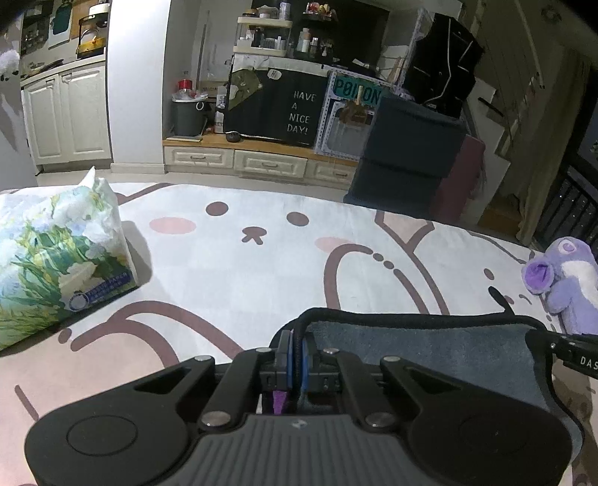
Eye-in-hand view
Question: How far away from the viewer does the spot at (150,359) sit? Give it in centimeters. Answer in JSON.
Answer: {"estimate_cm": 16.4}

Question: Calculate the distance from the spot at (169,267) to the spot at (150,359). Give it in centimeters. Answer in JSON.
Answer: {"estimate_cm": 8.7}

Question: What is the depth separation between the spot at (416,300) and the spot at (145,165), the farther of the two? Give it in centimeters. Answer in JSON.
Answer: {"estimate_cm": 141.9}

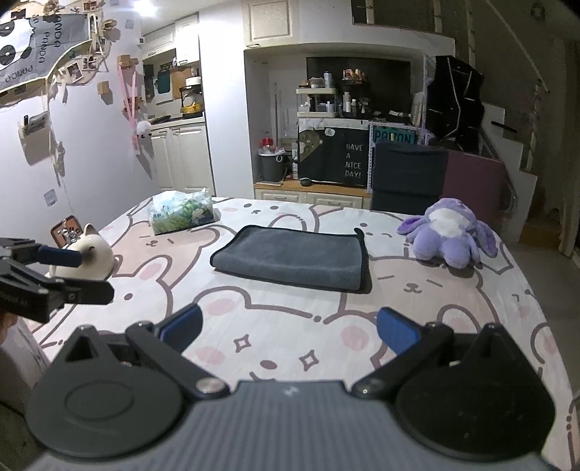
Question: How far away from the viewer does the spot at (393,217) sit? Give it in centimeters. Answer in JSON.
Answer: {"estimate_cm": 71.8}

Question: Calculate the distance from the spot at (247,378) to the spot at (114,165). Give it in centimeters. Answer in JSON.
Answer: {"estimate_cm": 118.5}

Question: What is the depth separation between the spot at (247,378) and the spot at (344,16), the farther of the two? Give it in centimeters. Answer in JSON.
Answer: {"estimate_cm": 110.2}

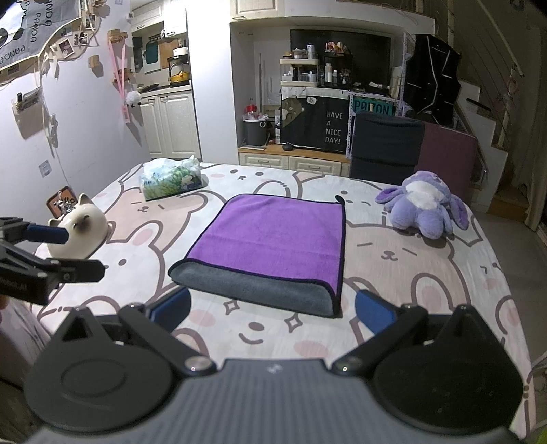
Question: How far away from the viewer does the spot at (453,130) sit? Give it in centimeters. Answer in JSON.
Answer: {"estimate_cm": 152.2}

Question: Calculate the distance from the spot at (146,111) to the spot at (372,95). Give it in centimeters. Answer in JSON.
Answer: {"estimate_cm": 235.2}

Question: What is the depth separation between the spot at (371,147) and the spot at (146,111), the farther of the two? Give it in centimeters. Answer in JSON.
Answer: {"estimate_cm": 116.7}

